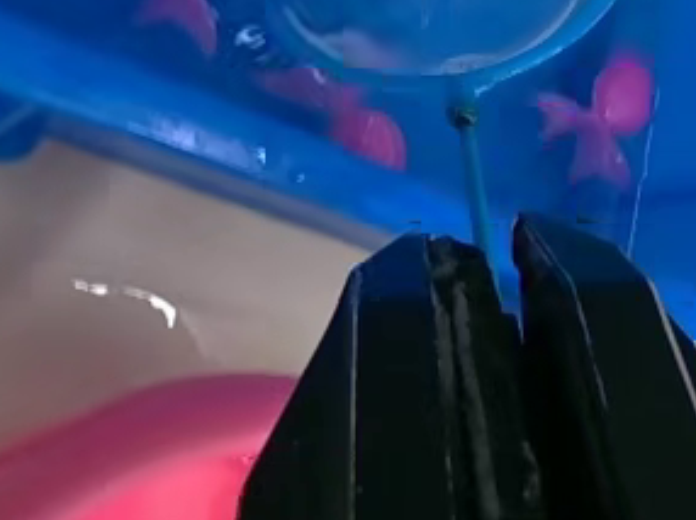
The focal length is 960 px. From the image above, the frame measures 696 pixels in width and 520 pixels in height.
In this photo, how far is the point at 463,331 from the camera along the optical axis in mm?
72

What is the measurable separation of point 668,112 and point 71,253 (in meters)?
0.14

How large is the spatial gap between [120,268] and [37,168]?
2.5 centimetres

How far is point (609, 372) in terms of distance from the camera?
6.5cm

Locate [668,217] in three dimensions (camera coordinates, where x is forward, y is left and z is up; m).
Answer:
(0.220, -0.076, 0.010)

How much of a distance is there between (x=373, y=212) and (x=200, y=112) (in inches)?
1.35

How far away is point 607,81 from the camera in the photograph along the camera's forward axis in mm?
232

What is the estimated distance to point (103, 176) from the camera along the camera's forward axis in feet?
0.60

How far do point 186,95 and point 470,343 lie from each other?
0.272 ft

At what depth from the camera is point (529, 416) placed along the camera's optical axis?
0.07 meters

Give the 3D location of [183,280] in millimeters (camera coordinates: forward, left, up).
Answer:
(193, 32, -4)

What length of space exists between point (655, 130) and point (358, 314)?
17.7cm

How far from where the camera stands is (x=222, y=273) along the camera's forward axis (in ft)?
0.64

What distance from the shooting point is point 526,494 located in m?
0.06

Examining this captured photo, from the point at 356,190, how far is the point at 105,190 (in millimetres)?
54

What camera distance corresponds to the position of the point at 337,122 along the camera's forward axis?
20.1 centimetres

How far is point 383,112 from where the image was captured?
0.20 m

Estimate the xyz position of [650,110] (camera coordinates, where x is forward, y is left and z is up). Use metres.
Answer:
(0.231, -0.076, 0.037)
